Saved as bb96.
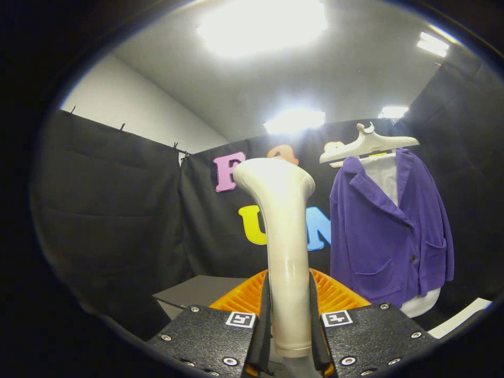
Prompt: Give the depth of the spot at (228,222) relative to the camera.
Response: 0.95m

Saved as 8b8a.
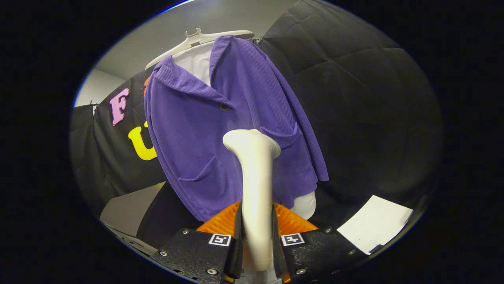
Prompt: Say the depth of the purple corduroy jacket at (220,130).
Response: 0.28m

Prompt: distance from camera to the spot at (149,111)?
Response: 0.25m

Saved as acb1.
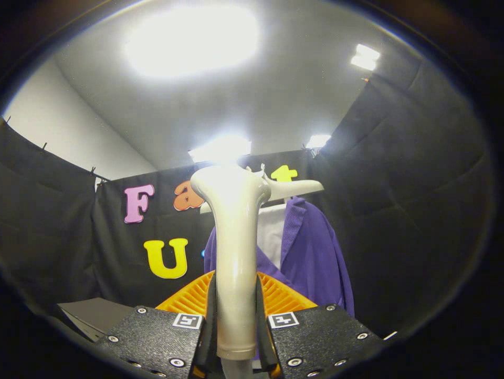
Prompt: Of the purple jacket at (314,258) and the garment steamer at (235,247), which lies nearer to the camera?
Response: the garment steamer

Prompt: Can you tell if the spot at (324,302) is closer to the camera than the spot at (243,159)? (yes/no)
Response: yes

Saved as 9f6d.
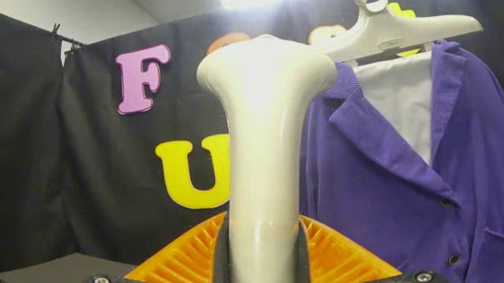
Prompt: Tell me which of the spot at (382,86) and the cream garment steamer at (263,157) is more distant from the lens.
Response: the spot at (382,86)

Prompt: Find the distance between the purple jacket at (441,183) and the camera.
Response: 0.35m

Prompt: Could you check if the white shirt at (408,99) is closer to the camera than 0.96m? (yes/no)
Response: yes

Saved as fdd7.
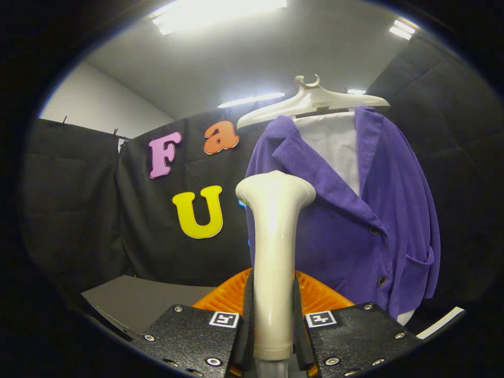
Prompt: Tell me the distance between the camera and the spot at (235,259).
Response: 0.88m

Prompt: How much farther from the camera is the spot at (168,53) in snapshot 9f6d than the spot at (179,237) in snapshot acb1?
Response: 0.19m

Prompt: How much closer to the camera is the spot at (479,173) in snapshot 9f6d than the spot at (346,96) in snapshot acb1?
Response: 1.67m

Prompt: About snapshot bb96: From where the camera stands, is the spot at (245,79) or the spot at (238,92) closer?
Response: the spot at (245,79)

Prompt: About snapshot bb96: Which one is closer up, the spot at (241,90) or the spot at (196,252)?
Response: the spot at (196,252)

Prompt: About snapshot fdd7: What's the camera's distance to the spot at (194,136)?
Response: 1.08m

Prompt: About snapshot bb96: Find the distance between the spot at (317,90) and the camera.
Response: 2.18m

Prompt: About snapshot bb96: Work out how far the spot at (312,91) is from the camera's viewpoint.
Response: 2.21m

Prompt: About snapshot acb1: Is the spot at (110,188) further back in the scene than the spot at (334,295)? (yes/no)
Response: yes

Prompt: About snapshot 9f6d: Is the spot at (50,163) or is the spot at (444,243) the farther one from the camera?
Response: the spot at (50,163)

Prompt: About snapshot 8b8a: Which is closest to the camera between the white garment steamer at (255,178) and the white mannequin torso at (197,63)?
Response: the white garment steamer

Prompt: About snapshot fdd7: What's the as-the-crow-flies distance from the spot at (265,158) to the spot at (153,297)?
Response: 0.54m

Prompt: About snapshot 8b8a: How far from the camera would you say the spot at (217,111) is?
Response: 0.27m

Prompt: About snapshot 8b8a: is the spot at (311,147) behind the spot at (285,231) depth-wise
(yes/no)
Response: yes

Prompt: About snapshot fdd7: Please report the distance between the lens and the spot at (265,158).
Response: 0.34m

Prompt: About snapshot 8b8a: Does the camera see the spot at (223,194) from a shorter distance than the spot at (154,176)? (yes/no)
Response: yes

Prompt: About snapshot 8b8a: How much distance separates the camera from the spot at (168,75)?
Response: 0.22m

